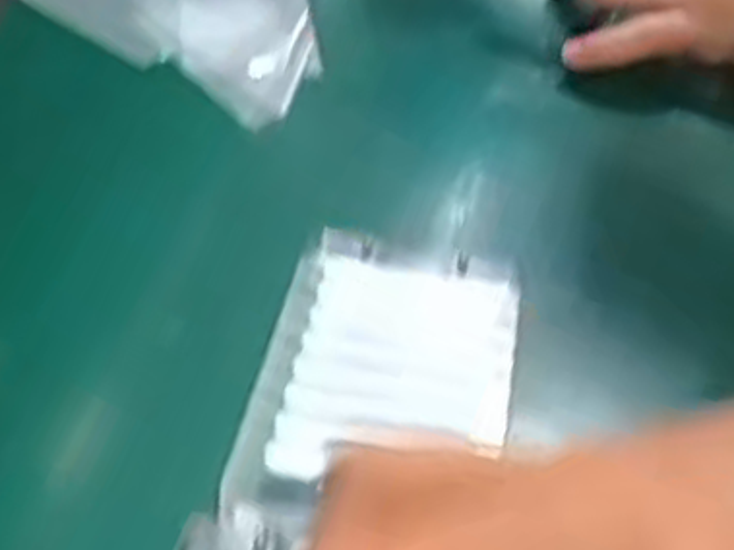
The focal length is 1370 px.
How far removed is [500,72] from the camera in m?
0.562

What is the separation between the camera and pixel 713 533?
200 millimetres

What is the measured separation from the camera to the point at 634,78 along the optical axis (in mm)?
545

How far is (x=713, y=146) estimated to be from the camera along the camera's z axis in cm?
52.9

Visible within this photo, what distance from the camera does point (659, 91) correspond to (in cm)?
54.2

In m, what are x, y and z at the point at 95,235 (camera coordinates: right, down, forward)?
(-0.103, -0.016, 0.527)

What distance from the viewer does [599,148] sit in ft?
1.791

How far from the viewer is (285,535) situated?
1.085ft

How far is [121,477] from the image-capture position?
51.0 centimetres

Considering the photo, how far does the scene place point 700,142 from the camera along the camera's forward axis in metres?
0.532

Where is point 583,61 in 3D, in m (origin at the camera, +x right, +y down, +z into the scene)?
(0.088, -0.087, 0.550)
